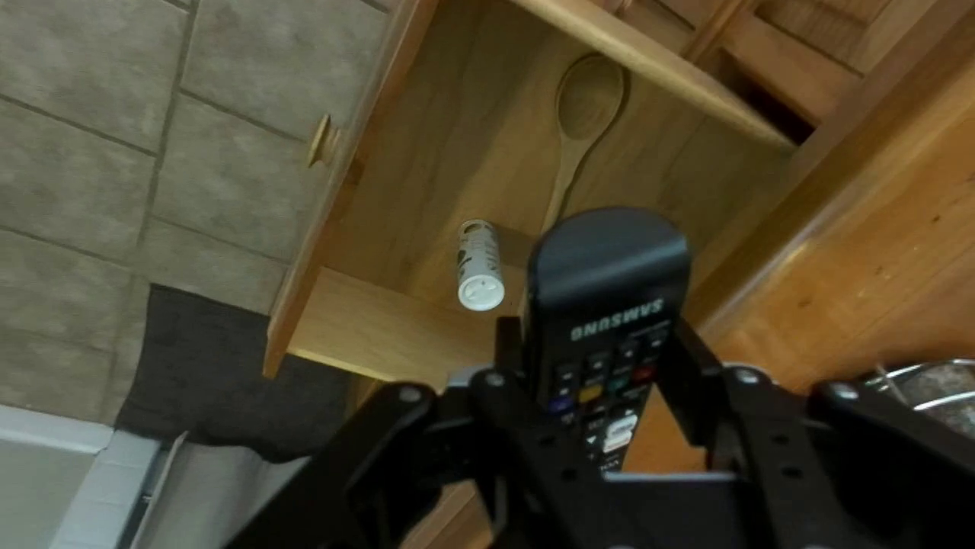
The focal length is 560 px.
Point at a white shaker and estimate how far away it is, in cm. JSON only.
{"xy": [479, 260], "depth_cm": 50.1}
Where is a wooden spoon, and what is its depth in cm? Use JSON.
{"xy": [590, 100], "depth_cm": 48.1}
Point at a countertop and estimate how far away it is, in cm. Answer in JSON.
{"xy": [876, 305], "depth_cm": 31.3}
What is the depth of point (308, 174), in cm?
118.6
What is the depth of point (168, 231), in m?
1.25
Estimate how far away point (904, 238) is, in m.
0.28
